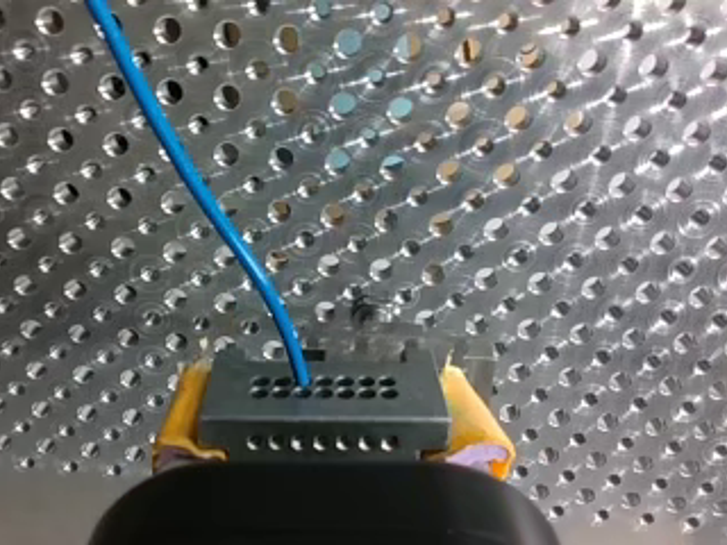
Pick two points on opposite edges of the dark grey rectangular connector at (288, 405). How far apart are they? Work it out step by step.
Physical span: about 4.0 cm
Edges: (203, 405), (444, 405)
Span in the image = 444 - 203 = 241 px
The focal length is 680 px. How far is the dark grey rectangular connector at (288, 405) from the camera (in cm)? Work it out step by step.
Depth = focal length * physical span / span in the image = 680 * 4.0 / 241 = 11.3 cm
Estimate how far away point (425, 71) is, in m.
0.23
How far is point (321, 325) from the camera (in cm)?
27.5
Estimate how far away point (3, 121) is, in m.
0.25
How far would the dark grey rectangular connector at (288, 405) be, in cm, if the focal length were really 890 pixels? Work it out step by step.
Depth = focal length * physical span / span in the image = 890 * 4.0 / 241 = 14.8 cm
